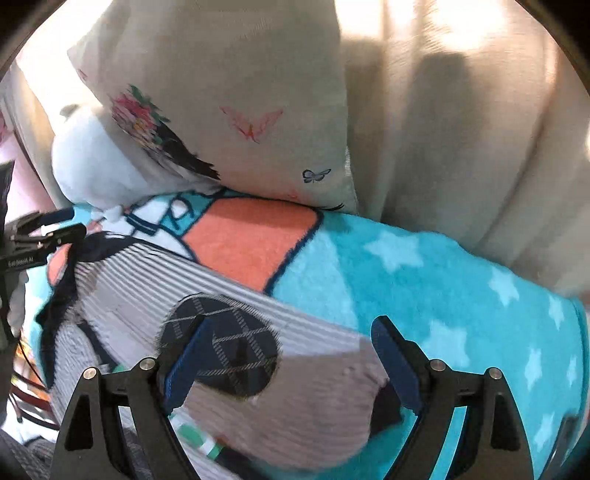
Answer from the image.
<question>What depth does the camera see point (146, 157) at? Use metres. No need to be exact. Format: JSON</question>
<answer>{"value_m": 0.25}</answer>
<question>What depth does the camera see point (294, 179) at? Use metres. No need to be exact. Format: JSON</question>
<answer>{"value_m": 0.21}</answer>
<question>What depth does the camera see point (176, 210) at? Use metres. No need to be exact. Format: JSON</question>
<answer>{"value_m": 0.27}</answer>
<question>What depth does the camera see point (424, 427) at? Use metres. No need to be exact. Format: JSON</question>
<answer>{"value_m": 0.04}</answer>
<question>What depth does the camera see point (402, 312) at? Use metres. No need to be exact. Format: JSON</question>
<answer>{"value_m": 0.17}</answer>
<question>What depth does the camera see point (160, 342) at? Use metres. No need to be exact. Format: JSON</question>
<answer>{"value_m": 0.17}</answer>
<question>what depth is point (247, 430) at
Use metres. No need to be exact. Format: JSON</question>
<answer>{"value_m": 0.13}</answer>
<question>Estimate how far point (247, 430) lies from point (176, 210) in the physical scene. Use metres. No need to be exact. Format: JSON</question>
<answer>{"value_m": 0.27}</answer>
